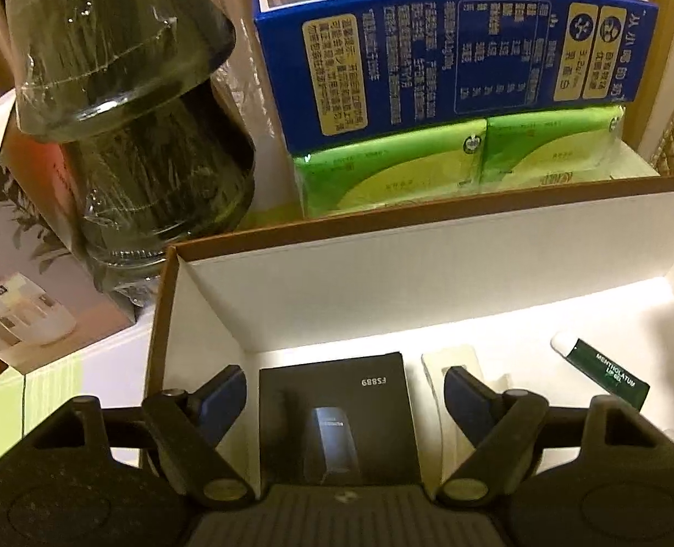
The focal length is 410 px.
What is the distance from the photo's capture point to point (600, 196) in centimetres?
18.1

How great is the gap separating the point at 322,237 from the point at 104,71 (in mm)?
126

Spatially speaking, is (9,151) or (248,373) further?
(248,373)

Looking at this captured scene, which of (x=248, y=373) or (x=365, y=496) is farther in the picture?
(x=248, y=373)

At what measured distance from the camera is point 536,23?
0.630 ft

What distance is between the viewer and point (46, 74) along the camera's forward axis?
0.132 metres

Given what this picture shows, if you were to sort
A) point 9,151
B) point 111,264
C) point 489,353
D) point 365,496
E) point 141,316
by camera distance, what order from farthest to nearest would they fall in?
point 141,316
point 489,353
point 111,264
point 9,151
point 365,496

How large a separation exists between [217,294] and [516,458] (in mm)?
179

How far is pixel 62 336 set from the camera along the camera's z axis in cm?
27.3

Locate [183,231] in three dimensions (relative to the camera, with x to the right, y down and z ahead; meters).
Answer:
(-0.088, -0.024, 0.225)

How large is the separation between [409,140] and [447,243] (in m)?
0.086

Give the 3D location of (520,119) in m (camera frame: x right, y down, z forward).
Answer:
(0.125, -0.106, 0.248)

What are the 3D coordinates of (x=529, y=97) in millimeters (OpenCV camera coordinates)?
(129, -119, 237)

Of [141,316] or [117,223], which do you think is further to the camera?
[141,316]

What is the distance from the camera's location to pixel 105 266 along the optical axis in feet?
0.758

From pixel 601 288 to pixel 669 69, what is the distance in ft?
2.396

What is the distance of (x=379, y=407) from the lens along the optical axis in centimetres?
19.9

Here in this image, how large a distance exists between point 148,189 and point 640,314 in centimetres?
34.5

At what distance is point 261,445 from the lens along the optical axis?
0.194 metres

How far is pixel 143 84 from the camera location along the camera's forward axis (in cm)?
14.9

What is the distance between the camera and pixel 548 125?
251mm

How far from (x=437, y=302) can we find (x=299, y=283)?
0.087 m

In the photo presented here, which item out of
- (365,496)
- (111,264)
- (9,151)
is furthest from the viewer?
(111,264)
